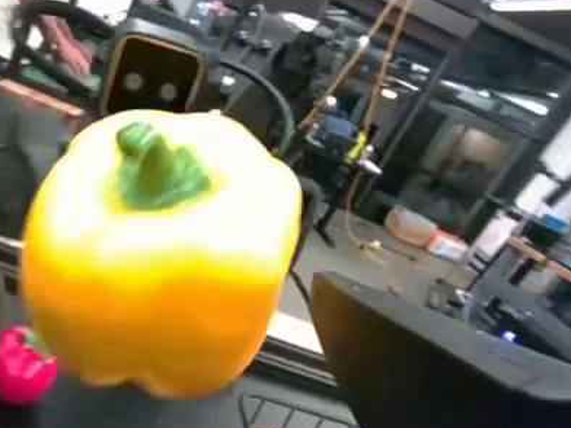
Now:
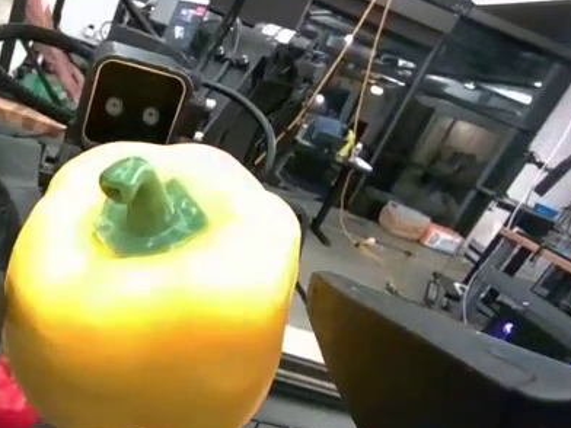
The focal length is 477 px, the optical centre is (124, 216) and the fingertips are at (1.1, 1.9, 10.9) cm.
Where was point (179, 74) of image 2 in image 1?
[198, 52]
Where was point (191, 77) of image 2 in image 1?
[210, 55]
